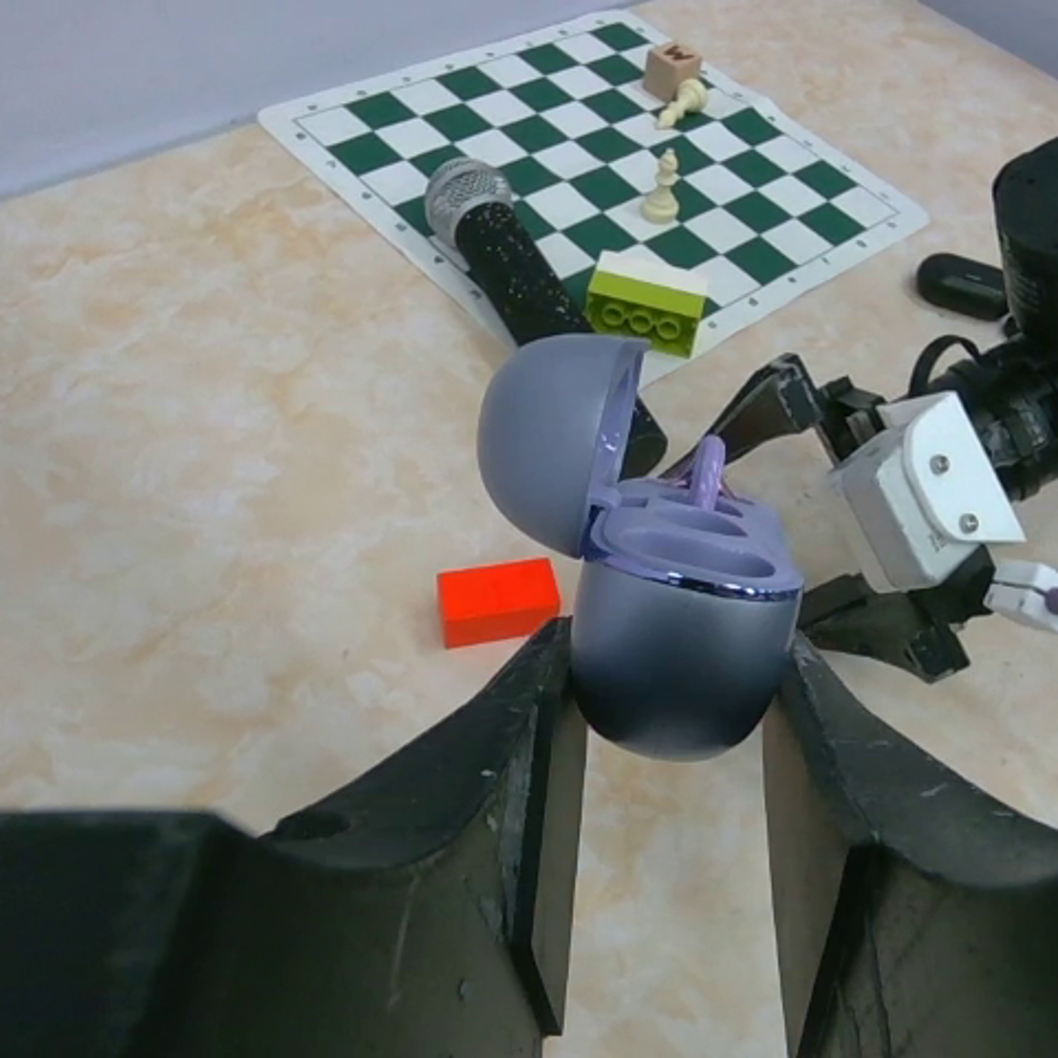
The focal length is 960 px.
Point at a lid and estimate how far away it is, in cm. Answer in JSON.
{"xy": [560, 395], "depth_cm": 10.8}
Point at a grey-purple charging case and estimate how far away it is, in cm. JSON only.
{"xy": [691, 589], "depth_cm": 10.6}
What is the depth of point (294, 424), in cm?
47.7
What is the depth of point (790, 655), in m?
0.117
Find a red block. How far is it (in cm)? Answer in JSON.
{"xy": [501, 600], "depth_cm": 40.8}
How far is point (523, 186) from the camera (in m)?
0.624
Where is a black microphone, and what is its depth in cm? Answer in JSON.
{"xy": [470, 192], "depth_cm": 53.8}
